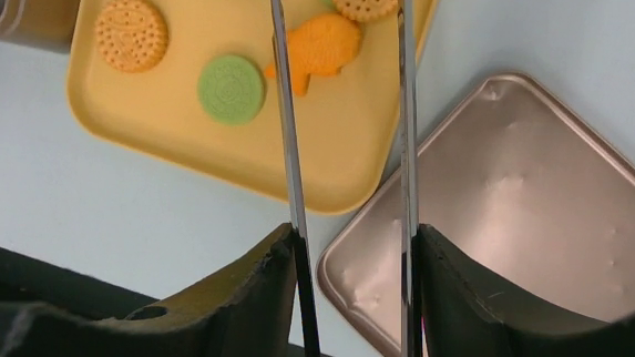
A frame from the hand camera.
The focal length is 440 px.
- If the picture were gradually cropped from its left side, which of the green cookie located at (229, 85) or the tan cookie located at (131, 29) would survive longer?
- The green cookie
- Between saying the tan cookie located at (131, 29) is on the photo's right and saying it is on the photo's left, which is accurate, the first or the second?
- The second
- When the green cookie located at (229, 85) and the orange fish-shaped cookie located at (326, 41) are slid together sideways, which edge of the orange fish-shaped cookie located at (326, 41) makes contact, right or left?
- Left
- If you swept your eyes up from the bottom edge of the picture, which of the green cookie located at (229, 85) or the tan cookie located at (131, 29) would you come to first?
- The green cookie
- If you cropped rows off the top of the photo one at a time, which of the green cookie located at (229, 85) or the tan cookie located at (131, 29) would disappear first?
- The tan cookie
